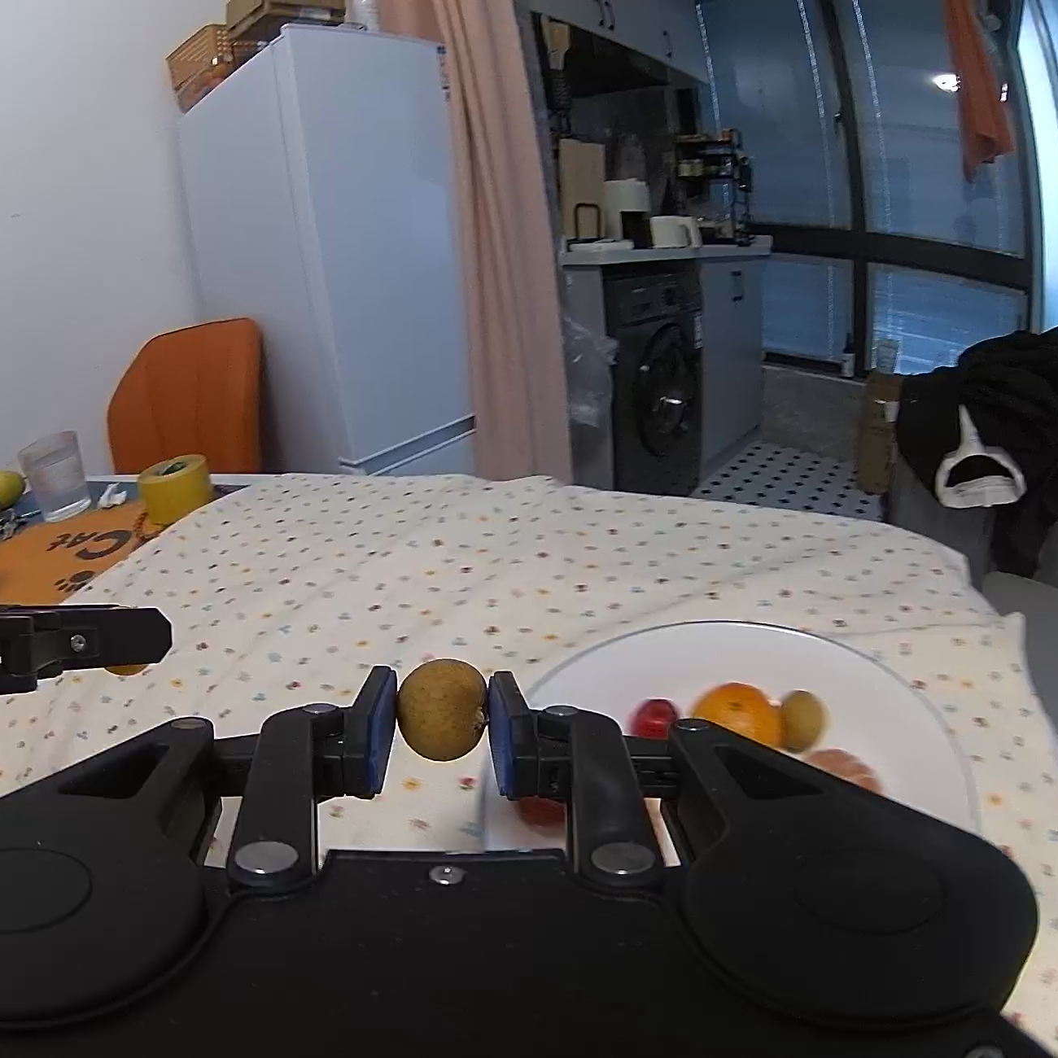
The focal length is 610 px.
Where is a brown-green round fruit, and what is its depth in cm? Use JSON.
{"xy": [442, 709], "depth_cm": 12.7}
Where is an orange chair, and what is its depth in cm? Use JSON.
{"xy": [194, 391], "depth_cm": 119.4}
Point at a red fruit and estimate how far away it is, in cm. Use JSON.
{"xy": [653, 717], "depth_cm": 25.6}
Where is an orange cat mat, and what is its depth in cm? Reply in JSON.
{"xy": [80, 554], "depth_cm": 56.7}
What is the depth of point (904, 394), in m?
0.863
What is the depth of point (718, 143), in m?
2.064
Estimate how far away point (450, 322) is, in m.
1.202
